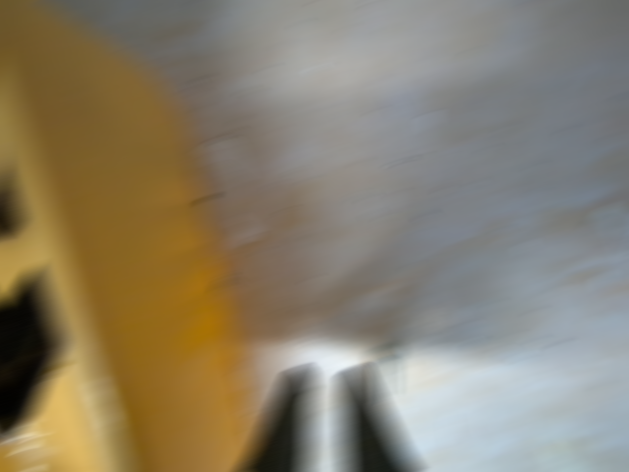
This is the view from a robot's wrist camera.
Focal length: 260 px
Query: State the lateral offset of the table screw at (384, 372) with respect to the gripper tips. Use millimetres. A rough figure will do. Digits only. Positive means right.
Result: 31
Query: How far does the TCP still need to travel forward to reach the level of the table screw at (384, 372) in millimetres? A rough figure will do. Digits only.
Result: 15
